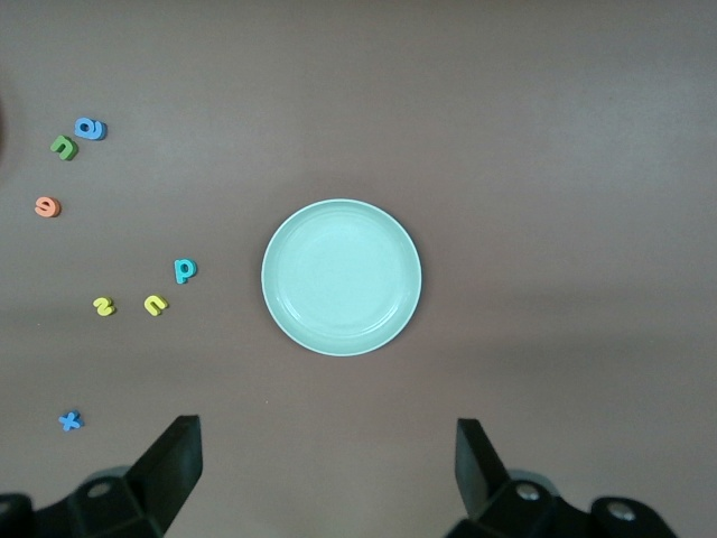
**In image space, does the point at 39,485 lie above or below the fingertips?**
below

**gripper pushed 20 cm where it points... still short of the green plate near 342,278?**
yes

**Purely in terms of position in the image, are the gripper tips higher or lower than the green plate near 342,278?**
lower

